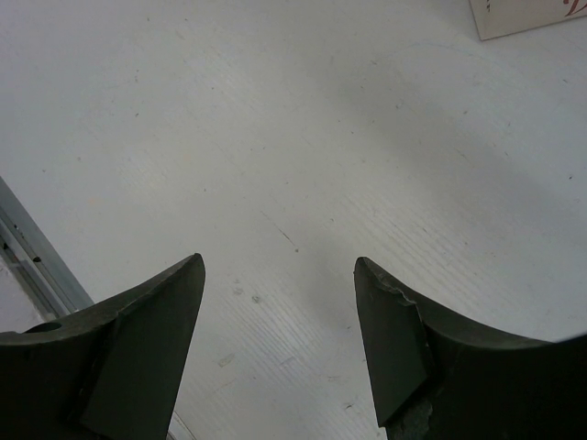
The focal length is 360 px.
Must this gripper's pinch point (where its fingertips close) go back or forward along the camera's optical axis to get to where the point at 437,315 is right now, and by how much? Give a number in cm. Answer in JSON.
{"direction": "back", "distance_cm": 6.4}

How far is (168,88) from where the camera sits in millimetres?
307

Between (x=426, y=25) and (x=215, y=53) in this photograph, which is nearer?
(x=426, y=25)

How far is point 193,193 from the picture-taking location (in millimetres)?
291

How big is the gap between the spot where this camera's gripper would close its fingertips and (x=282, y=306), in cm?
12.5

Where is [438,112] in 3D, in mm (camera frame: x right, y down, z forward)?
(106, -83, 262)

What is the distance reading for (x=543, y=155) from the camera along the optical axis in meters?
0.245

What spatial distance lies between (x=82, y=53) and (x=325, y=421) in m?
0.377

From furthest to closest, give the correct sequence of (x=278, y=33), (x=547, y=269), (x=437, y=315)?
(x=278, y=33), (x=547, y=269), (x=437, y=315)

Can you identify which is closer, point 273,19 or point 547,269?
point 547,269

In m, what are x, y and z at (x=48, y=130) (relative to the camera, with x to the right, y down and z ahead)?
(-0.226, -0.087, 0.326)

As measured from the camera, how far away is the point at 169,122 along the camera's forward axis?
303 mm

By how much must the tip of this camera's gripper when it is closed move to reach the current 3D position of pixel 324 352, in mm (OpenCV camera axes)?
(28, 75, 108)

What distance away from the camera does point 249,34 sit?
11.75 inches

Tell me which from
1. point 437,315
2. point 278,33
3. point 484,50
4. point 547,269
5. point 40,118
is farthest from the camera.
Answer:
point 40,118

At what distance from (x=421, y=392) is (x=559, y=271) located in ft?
0.719

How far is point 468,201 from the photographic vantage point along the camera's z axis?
9.88 inches

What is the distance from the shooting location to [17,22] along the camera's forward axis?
348 millimetres

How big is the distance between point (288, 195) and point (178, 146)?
10.4 centimetres

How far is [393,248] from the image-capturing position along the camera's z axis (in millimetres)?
257

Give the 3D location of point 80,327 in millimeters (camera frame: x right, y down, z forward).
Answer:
(-44, 21, 74)

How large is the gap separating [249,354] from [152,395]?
178 mm

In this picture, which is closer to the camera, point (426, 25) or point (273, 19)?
point (426, 25)

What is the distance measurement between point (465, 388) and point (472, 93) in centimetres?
25.8

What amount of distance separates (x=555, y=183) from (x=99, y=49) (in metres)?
0.389

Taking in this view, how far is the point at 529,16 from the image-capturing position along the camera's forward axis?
0.242 meters

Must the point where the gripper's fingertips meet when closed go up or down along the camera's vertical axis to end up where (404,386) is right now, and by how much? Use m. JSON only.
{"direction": "down", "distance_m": 0.022}
